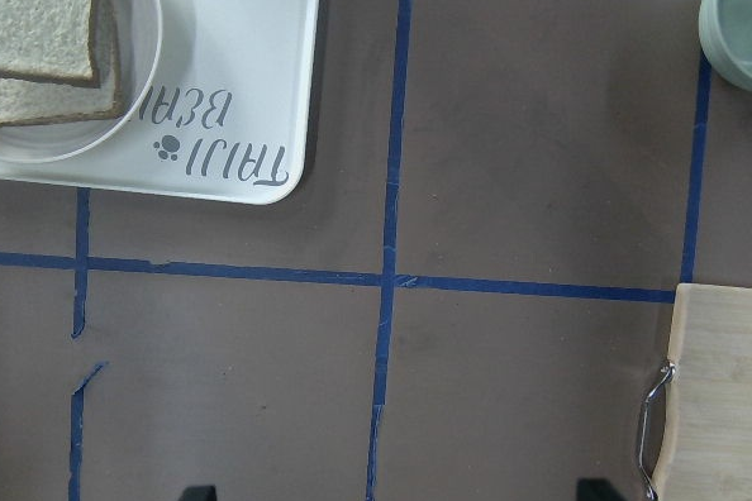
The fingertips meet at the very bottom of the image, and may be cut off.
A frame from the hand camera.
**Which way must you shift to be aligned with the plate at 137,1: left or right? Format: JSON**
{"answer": "left"}

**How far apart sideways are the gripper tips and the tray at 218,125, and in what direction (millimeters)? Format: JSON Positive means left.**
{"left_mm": 115}

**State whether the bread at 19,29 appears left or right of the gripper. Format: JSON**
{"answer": "left"}

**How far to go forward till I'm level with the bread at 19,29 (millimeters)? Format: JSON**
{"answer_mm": 275}

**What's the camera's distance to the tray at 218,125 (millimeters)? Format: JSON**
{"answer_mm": 457}

